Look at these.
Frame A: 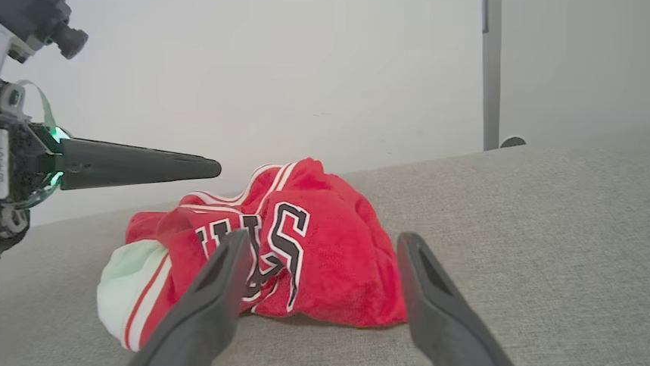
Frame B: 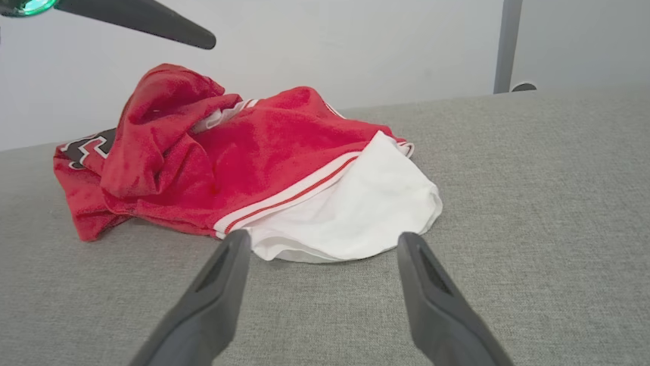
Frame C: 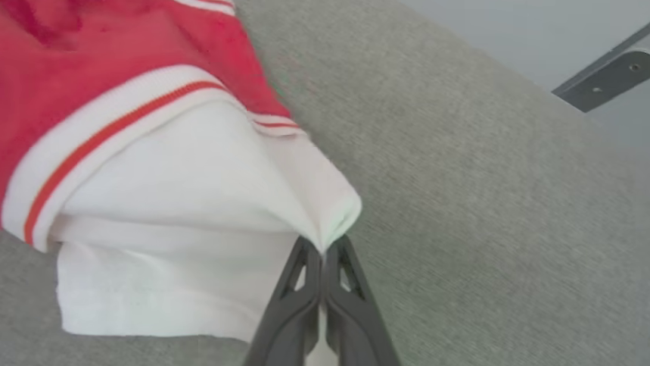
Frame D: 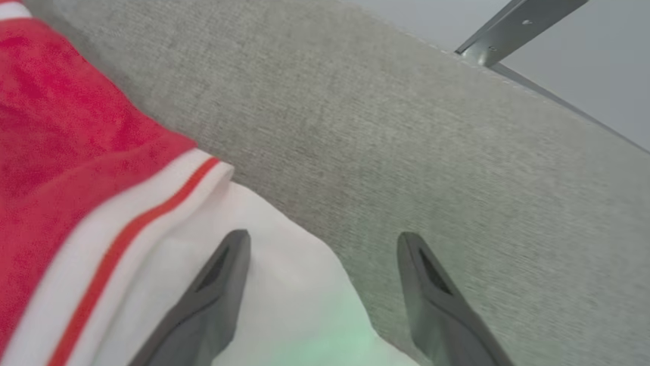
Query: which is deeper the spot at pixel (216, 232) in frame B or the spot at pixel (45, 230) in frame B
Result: The spot at pixel (45, 230) in frame B.
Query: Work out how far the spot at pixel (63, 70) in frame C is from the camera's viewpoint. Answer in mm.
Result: 127 mm.
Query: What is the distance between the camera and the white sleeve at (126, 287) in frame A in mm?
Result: 250 mm.
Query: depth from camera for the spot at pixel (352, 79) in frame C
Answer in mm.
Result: 214 mm.
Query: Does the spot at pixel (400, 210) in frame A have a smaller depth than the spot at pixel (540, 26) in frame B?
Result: Yes.
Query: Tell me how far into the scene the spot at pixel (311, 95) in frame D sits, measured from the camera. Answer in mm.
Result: 159 mm.
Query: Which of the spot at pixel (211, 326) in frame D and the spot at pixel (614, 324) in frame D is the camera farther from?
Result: The spot at pixel (614, 324) in frame D.
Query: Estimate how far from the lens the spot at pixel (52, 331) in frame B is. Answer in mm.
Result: 230 mm.
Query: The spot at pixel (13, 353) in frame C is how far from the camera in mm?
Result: 142 mm.
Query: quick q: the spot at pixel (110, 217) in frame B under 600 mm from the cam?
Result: Yes.
